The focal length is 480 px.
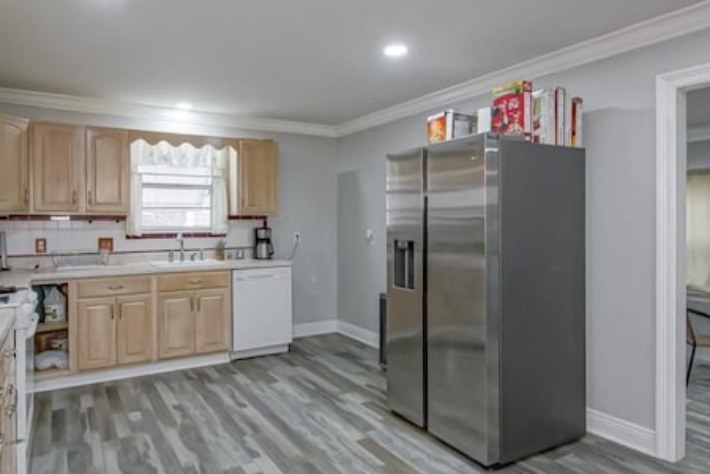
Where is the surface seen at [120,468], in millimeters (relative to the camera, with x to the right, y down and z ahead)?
(-1317, 1292, 2687)

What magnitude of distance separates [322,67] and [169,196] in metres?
2.33

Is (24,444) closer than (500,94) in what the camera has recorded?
Yes

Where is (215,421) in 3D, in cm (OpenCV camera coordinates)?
(-97, 127, 331)

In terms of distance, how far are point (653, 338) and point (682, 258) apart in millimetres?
490

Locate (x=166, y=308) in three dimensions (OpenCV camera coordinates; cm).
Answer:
(-171, 64, 428)

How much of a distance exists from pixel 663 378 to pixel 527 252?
103 centimetres

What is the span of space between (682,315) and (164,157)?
14.7 feet

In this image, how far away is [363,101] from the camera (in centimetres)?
454

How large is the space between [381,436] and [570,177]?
6.65ft

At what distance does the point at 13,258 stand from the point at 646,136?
16.3 feet

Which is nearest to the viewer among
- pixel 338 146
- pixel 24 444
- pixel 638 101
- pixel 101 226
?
pixel 24 444

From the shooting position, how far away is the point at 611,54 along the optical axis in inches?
116

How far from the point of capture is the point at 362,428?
322 cm

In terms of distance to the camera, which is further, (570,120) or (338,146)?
(338,146)

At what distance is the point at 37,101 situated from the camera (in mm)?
4135

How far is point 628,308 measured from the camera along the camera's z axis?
2.95 m

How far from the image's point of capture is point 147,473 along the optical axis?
265 centimetres

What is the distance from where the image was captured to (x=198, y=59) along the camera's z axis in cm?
327

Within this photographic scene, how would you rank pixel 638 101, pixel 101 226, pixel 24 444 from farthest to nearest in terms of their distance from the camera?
1. pixel 101 226
2. pixel 638 101
3. pixel 24 444

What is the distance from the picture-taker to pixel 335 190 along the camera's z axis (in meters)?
5.85

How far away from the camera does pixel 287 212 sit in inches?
218
